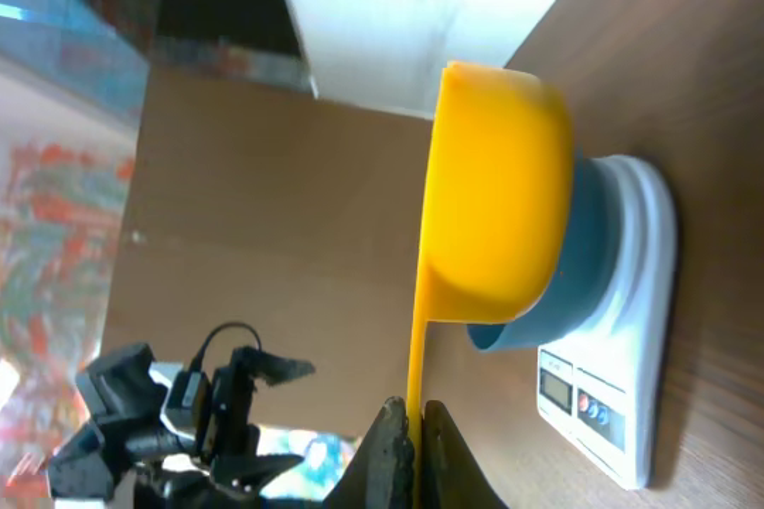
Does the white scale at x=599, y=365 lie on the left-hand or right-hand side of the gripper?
right

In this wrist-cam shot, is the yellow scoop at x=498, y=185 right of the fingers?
yes

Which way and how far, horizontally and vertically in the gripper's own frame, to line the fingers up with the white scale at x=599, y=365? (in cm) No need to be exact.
12 cm to the right, 13 cm down

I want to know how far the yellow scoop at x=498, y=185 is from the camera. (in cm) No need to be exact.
10 cm

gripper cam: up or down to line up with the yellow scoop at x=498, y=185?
up

